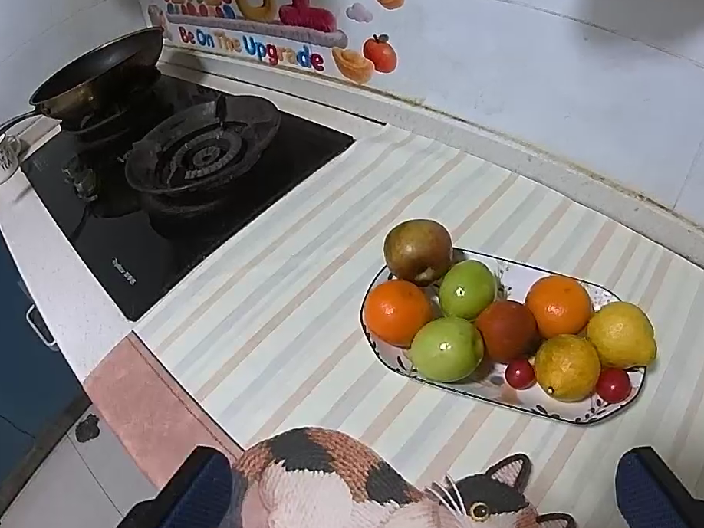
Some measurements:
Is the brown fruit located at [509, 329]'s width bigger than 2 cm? yes
